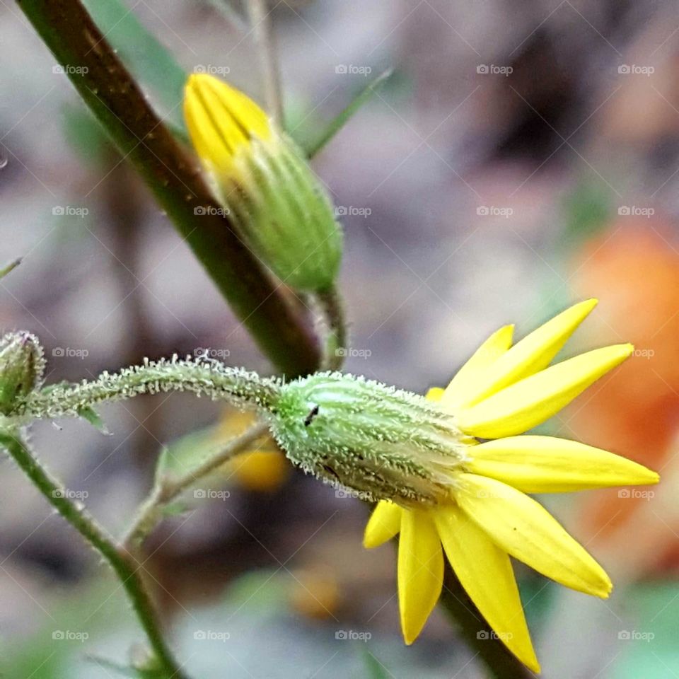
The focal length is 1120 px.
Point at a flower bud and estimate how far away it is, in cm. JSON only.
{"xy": [264, 185], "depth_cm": 6.2}
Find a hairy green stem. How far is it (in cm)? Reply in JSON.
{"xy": [155, 384], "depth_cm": 5.3}
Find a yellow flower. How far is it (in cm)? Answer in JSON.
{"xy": [505, 484], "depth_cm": 5.5}
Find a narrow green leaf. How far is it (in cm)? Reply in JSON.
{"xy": [346, 114], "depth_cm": 6.6}
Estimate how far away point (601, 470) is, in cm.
5.2
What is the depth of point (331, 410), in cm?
5.5
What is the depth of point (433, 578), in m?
0.057
